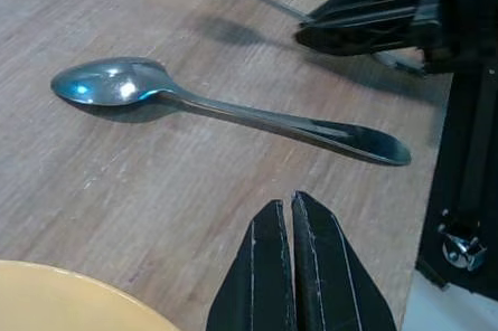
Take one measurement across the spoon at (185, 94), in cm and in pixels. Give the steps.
Actual size ≈ 17.2 cm
Opposite edges: (64, 71), (390, 135)
Size in pixels = √((390 − 64)² + (135 − 71)²) = 332 px
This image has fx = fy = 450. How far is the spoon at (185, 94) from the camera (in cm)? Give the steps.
Distance = focal length × actual size / size in pixels = 450 × 17.2 / 332 = 23.3 cm
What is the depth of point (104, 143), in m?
0.214
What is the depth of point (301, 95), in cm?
24.9
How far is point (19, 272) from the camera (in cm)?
15.0
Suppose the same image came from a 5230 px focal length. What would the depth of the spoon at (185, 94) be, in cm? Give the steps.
Distance = focal length × actual size / size in pixels = 5230 × 17.2 / 332 = 271.0 cm
